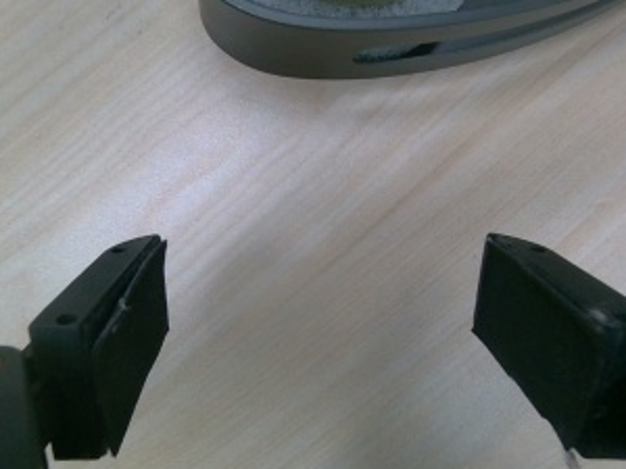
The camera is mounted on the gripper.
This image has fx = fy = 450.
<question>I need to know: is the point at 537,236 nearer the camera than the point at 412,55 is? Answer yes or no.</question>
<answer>no</answer>
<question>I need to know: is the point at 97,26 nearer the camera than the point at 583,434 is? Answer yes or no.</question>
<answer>no</answer>
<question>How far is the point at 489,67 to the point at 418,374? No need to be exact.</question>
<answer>11 cm</answer>
